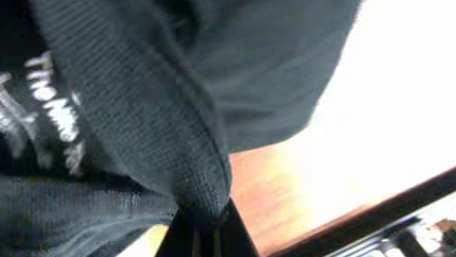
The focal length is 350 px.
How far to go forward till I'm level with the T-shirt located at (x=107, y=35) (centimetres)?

roughly 4 centimetres

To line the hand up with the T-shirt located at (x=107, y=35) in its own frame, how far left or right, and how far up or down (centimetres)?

left by 3 centimetres / up by 4 centimetres

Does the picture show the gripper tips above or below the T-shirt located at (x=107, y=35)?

below

